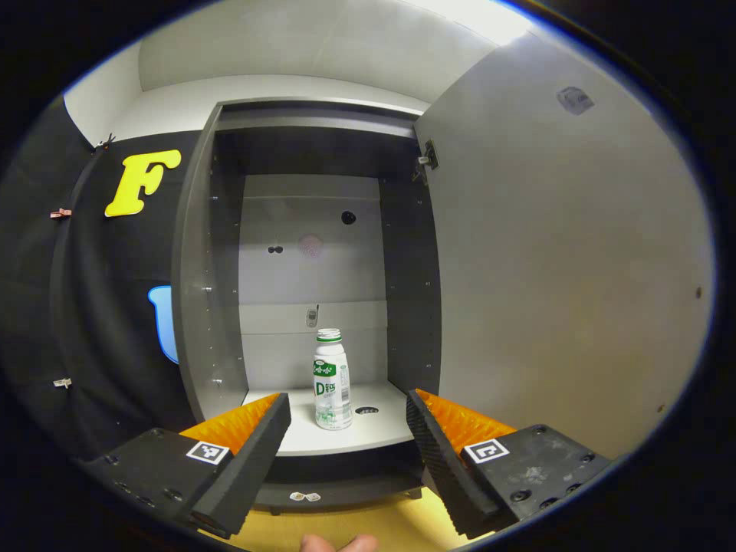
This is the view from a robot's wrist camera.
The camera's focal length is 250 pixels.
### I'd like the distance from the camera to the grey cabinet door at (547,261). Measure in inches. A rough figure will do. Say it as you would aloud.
Eight inches

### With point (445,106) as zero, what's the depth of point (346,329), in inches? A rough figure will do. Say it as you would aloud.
Eleven inches

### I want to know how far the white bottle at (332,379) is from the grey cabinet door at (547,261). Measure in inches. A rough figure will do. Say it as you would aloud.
Thirteen inches

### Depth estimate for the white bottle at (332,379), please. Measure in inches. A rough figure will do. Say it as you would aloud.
Fourteen inches

